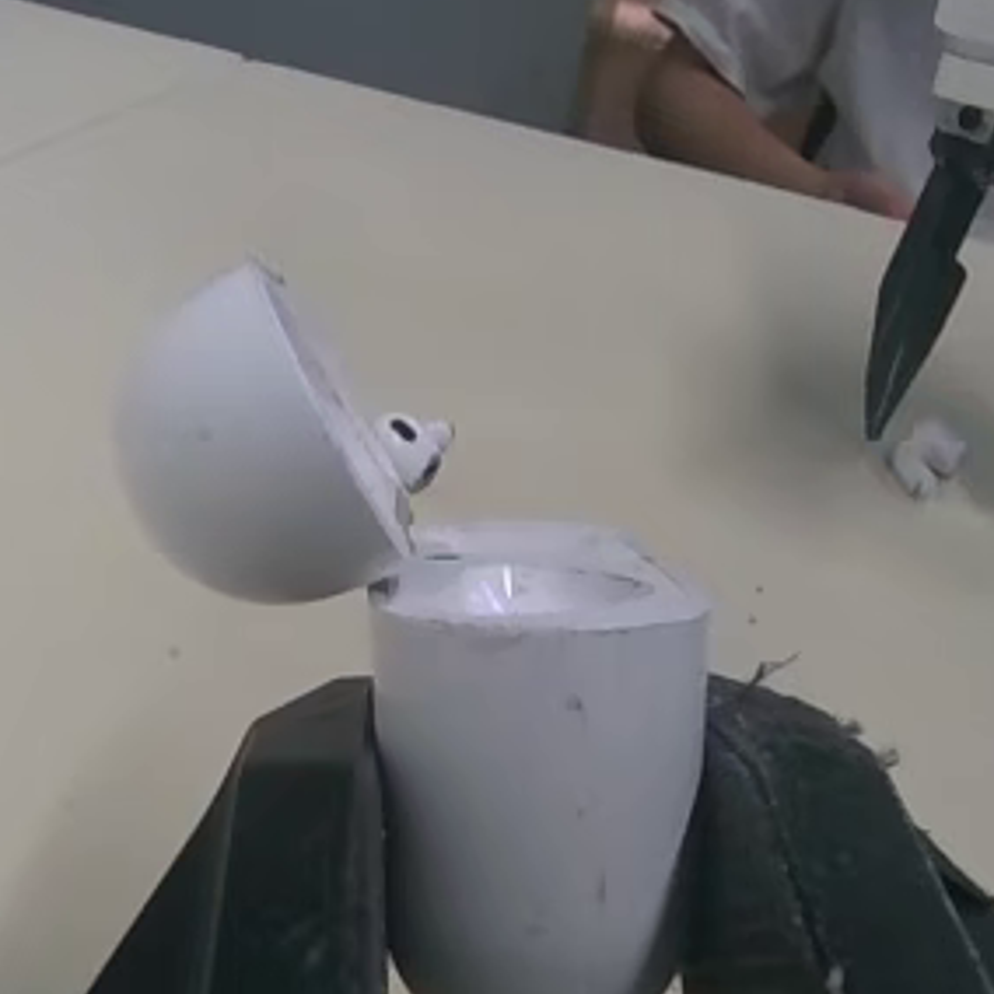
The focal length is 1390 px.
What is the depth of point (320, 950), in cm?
6.5
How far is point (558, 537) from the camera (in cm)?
8.9
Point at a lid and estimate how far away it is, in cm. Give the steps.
Location: (264, 488)
Opposite edges: (144, 348), (391, 565)
Span in the image = sqrt((391 - 144)^2 + (565 - 348)^2) = 329 px
Actual span: about 1.9 cm
Distance = focal length * actual span / span in the image = 1390 * 1.9 / 329 = 8.0 cm
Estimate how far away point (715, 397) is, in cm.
39.6
